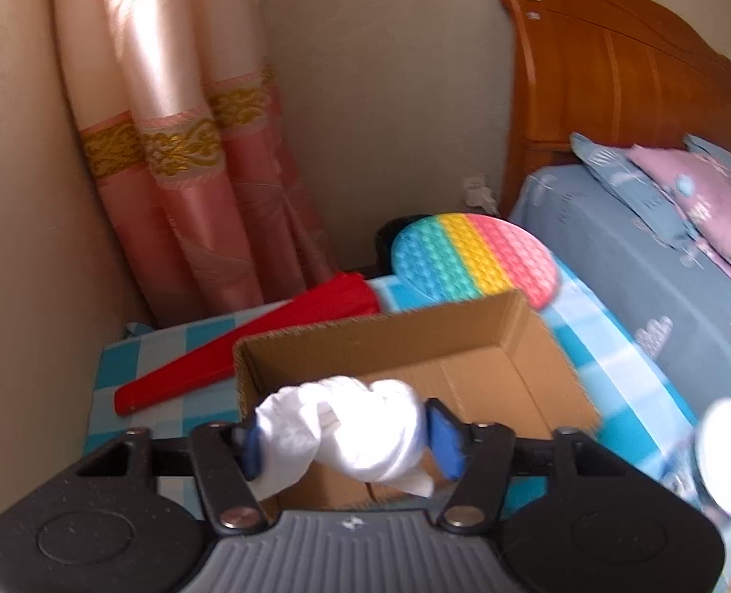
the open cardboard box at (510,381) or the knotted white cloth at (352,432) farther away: the open cardboard box
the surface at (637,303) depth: 0.654 m
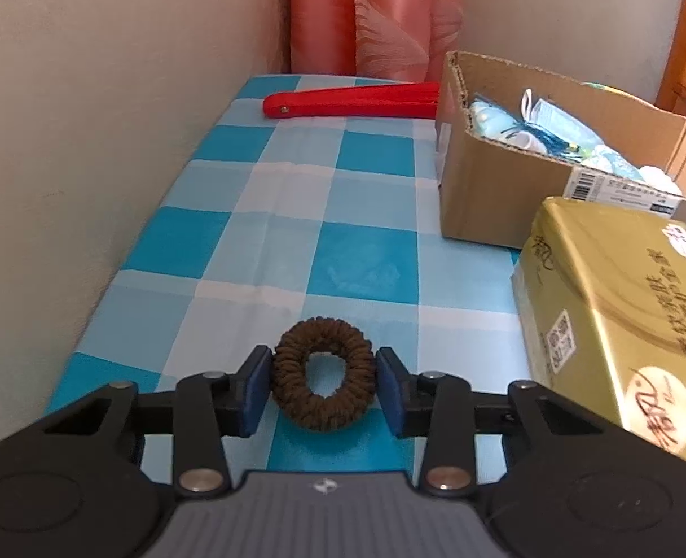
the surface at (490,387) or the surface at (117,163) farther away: the surface at (117,163)
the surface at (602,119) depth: 0.272 m
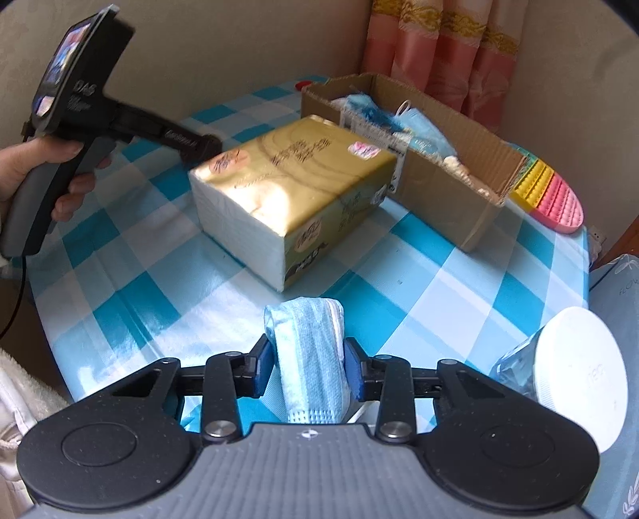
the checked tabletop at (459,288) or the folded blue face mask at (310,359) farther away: the checked tabletop
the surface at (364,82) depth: 0.322 m
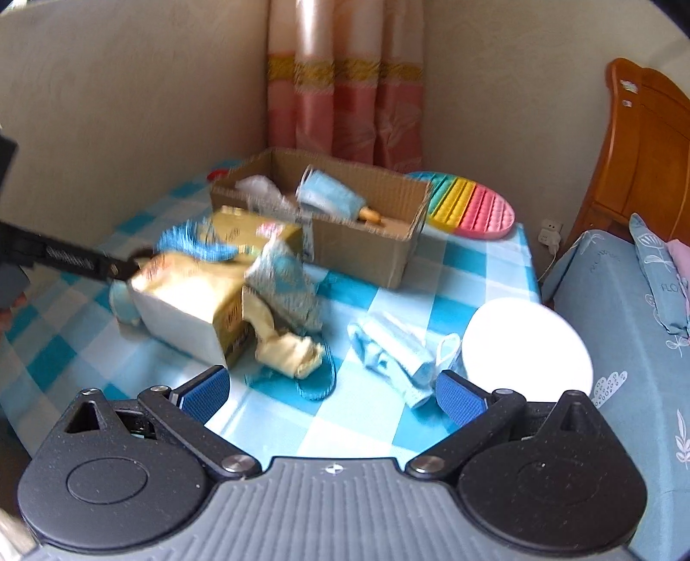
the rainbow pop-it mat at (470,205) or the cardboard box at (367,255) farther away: the rainbow pop-it mat
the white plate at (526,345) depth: 0.177 m
